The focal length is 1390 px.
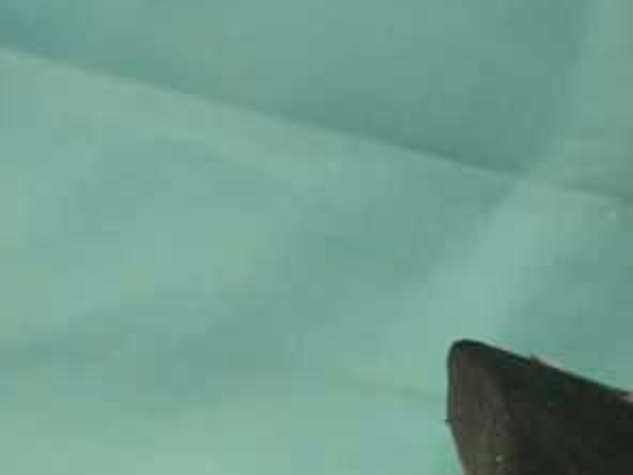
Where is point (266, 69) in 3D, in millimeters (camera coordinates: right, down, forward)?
(-16, -52, 433)

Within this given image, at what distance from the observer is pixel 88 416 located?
1.533 feet

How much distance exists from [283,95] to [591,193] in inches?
4.01

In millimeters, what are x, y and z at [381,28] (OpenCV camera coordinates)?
(20, -63, 431)

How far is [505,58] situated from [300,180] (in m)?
0.073

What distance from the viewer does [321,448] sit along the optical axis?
47.4 centimetres

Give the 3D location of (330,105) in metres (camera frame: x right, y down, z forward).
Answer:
(0.004, -0.041, 0.438)

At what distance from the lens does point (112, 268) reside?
45.2cm

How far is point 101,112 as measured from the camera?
43.6 cm

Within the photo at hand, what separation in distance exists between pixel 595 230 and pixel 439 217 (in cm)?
4.9

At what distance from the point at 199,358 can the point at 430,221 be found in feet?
0.291

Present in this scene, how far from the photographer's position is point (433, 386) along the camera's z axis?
0.469m

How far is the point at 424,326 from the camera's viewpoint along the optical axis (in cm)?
46.2

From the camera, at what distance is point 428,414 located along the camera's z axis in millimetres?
472

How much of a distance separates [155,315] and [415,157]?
10.0 centimetres

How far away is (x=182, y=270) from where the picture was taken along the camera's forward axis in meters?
0.453

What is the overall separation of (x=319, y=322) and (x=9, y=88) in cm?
12.5

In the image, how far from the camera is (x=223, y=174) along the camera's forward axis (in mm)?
444
